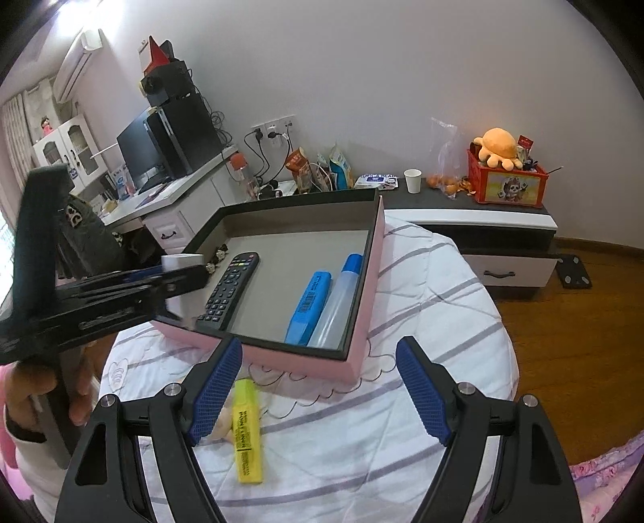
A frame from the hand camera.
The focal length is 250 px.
How much distance separates the camera from the blue marker at pixel [309, 308]?

9.8 in.

From where the camera is, is the paper cup at pixel [413, 180] the more distant one compared to the table at pixel [423, 290]?

Yes.

Which is nearer to us in this shot, the white desk at pixel [177, 201] or the blue cap at pixel [353, 263]?

The blue cap.

How far is the red toy crate at pixel [507, 181] located from the yellow highlighter at pixel [246, 431]?

41.2 in.

